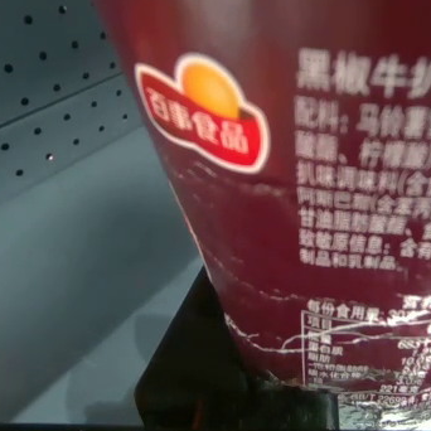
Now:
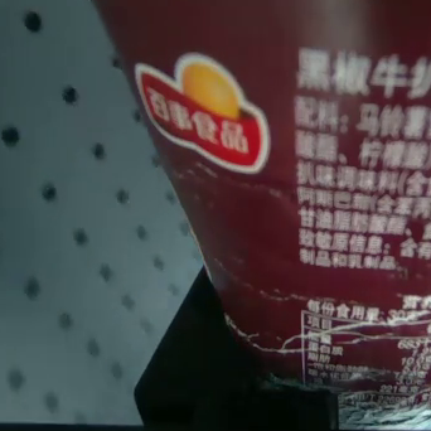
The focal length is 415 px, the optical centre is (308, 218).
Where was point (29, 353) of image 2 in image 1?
[3, 20]
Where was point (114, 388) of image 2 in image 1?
[52, 99]
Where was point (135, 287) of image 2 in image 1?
[82, 39]
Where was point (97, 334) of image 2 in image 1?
[48, 48]
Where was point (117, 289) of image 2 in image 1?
[68, 28]
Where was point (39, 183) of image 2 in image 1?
out of view
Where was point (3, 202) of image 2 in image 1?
out of view
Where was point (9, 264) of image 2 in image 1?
out of view
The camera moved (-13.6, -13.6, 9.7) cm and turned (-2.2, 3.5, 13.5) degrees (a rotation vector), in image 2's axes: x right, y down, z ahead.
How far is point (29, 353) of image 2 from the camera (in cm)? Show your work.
In image 1: (3, 20)
Lens distortion: too large to triangulate
Estimated depth ≈ 14.9 cm
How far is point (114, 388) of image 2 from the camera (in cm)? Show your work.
In image 1: (52, 99)
Lens distortion: small
Without the rotation = (52, 99) rotated by (2.2, -3.5, -13.5) degrees = (-11, 146)
Shift in y = 146 - 388 = -242 px
Pixels from centre = 146 - 218 = -72 px
Depth = (focal length · move down - pixels from centre · move ahead) / shift = (415 · (-13.6) - (-72) · 9.7) / (-242) = (-5644 - (-698.4)) / (-242) = -4945.6 / (-242) = 20.4 cm
